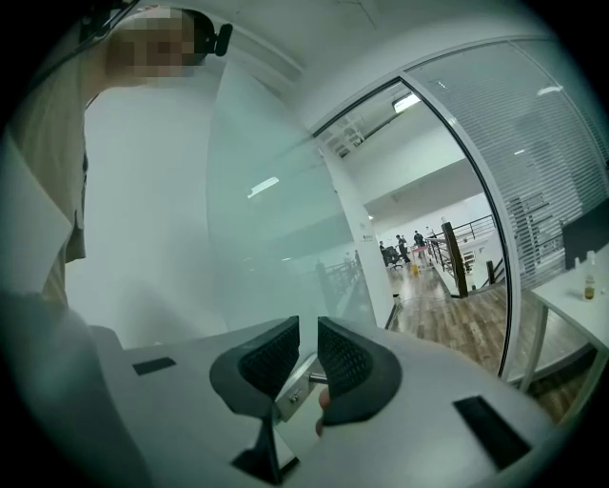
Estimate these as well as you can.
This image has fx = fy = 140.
[request] How far away from the viewer does pixel (333, 355) sit?
[1] 7.9 cm [2] 11.3 cm [3] 16.2 cm [4] 23.2 cm
[reply] [1]
[request] Pixel (257, 246) is how far from the camera?
[1] 7.6 cm [2] 27.6 cm [3] 14.5 cm
[reply] [2]
[request] What distance separates pixel (390, 145) from the camera?
[1] 315.4 cm [2] 208.7 cm
[reply] [2]
[request] Report the depth value at pixel (184, 312).
[1] 13.9 cm [2] 8.3 cm
[reply] [1]
[request] Report the depth value at pixel (401, 227).
[1] 171.1 cm [2] 94.8 cm [3] 308.6 cm
[reply] [3]
[request] What's the distance to pixel (265, 172) from the camera position?
[1] 14.6 cm [2] 23.5 cm [3] 37.8 cm
[reply] [3]
[request] Camera distance of pixel (297, 245)?
[1] 56.9 cm [2] 40.0 cm [3] 80.9 cm [4] 28.1 cm
[reply] [2]
